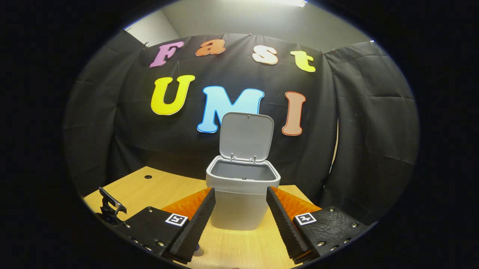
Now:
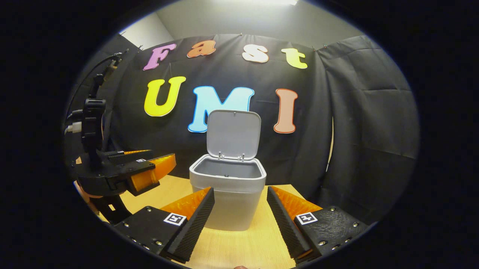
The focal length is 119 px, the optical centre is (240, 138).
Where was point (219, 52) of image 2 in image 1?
[229, 52]
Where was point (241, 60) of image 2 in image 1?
[251, 61]
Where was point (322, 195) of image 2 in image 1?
[325, 196]
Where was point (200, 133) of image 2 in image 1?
[210, 134]
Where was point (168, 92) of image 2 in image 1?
[176, 91]
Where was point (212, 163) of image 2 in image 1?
[224, 165]
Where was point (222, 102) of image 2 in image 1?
[232, 103]
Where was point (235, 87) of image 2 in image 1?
[245, 89]
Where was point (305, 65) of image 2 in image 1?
[313, 69]
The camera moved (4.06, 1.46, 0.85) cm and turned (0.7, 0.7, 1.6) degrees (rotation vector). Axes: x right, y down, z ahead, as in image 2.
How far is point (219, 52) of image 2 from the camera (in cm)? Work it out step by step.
Match in image 1: (229, 52)
Lens distortion: too large to triangulate
Depth by eye: about 59.9 cm
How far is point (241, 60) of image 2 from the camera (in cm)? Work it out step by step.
Match in image 1: (251, 61)
Lens distortion: too large to triangulate
Depth by eye: about 61.0 cm
